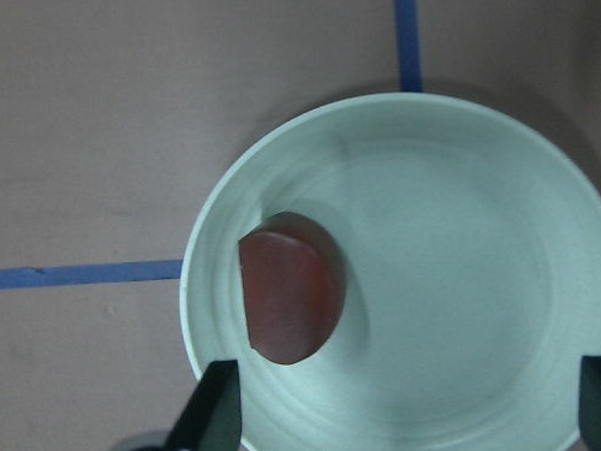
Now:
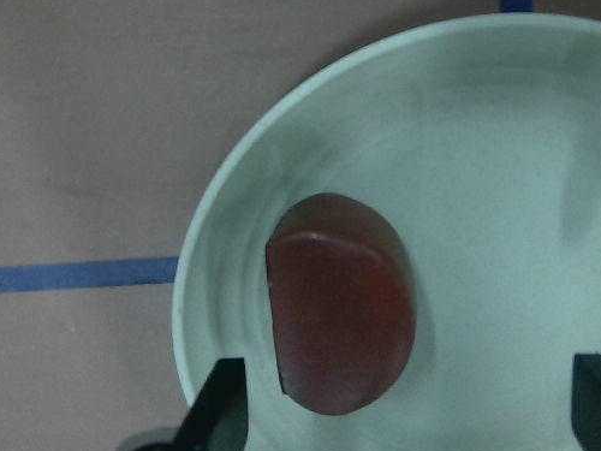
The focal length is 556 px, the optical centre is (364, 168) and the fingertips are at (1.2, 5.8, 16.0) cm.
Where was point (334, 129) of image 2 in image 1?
[290, 168]
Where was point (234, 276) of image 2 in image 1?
[224, 271]
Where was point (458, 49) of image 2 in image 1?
[367, 115]
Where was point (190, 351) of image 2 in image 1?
[193, 328]
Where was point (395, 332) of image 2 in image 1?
[325, 304]
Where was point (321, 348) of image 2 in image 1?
[274, 313]
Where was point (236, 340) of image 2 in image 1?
[226, 321]
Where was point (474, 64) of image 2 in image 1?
[381, 125]
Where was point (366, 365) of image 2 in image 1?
[304, 325]
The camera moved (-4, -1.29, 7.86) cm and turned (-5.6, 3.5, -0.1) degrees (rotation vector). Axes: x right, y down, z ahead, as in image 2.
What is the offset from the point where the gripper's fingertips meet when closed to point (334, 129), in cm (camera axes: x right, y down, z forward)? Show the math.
In image 1: (290, 168)
Lens distortion: small
Without the rotation = (290, 168) rotated by (5.6, -3.5, 0.1) degrees = (255, 113)
Shift in x = 255 - 334 = -79 px
Pixels from centre = 255 - 364 = -109 px
Depth = (focal length · move right - pixels from centre · move ahead) / shift = (556 · (-4) - (-109) · 7.86) / (-79) = (-2224 - (-856.74)) / (-79) = -1367.26 / (-79) = 17.3 cm
Right of the camera = (x - centre x) · depth / focal length = (334 - 364) · 17.3 / 556 = -0.9 cm
Down from the camera = (y - centre y) · depth / focal length = (129 - 168) · 17.3 / 556 = -1.2 cm
From the fingertips = (right, down, depth) - fingertips = (-0.9, -1.2, 17.3) - (1.2, 5.8, 16.0) = (-2.1, -7.0, 1.3) cm
Would the fingertips close on that exact spot? no
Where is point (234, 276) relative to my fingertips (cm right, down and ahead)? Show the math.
In image 1: (224, 271)
Lens distortion: small
Without the rotation = (224, 271) rotated by (5.6, -3.5, 0.1) degrees = (189, 217)
Shift in y = 217 - 276 = -59 px
Pixels from centre = 217 - 168 = 49 px
Depth = (focal length · move down - pixels from centre · move ahead) / shift = (556 · (-1.29) - 49 · 7.86) / (-59) = (-717.24 - 385.14) / (-59) = -1102.38 / (-59) = 18.7 cm
Right of the camera = (x - centre x) · depth / focal length = (234 - 364) · 18.7 / 556 = -4.4 cm
Down from the camera = (y - centre y) · depth / focal length = (276 - 168) · 18.7 / 556 = 3.6 cm
From the fingertips = (right, down, depth) - fingertips = (-4.4, 3.6, 18.7) - (1.2, 5.8, 16.0) = (-5.6, -2.2, 2.7) cm
Would the fingertips close on that exact spot? no
